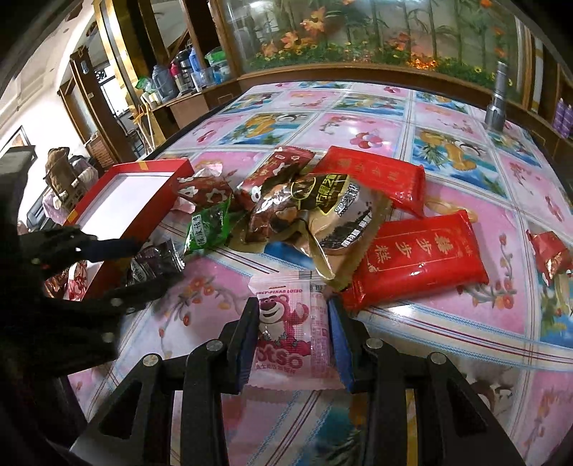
So how far is pixel [383, 148] from the pink packet at pixel [290, 330], in m? Just the number.
0.219
Out of pixel [447, 294] and pixel [279, 417], which one is the farther away?
pixel [447, 294]
Ranking pixel [381, 150] and pixel [293, 317] by distance from the camera, which comes out farther?
pixel [381, 150]
How far is pixel [385, 264] from where the picture was taken, in m? Just the number.
0.120
Where along the depth axis is the pink packet at pixel [290, 330], counting from the camera, in m? Just the number.
0.099
Assess if pixel [356, 372] is at a larger distance from the camera than pixel [383, 148]. Answer yes or no.
No
Give an estimate of the distance between pixel [447, 294] and pixel [279, 417]. (in m) Just the number.
0.124
